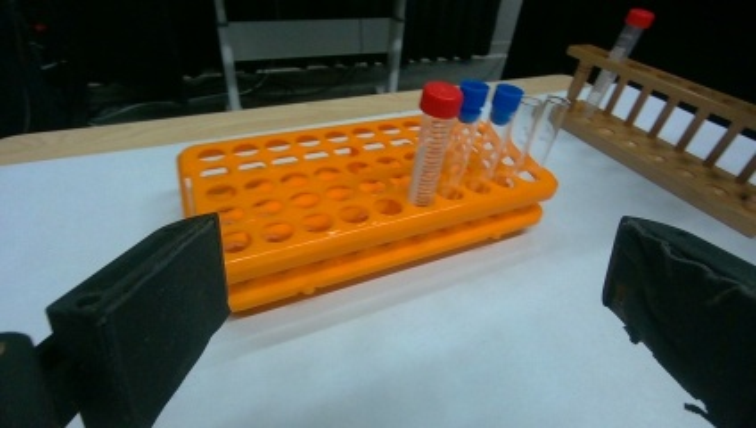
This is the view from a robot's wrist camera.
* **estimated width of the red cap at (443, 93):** 2.0 cm
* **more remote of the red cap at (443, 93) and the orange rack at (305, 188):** the orange rack
